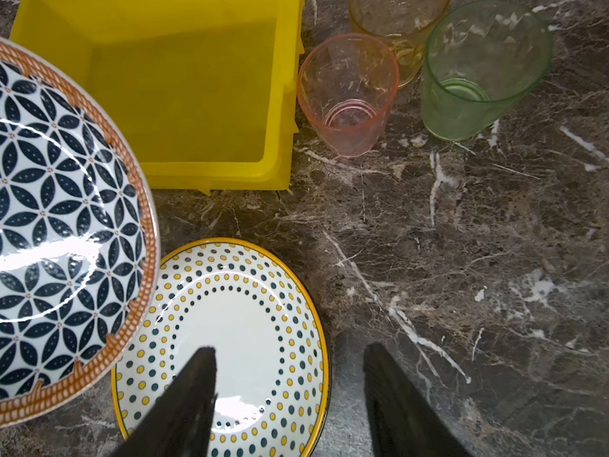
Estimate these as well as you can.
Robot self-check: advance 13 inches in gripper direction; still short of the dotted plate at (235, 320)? no
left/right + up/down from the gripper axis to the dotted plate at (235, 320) left 5.2 centimeters, down 14.7 centimeters
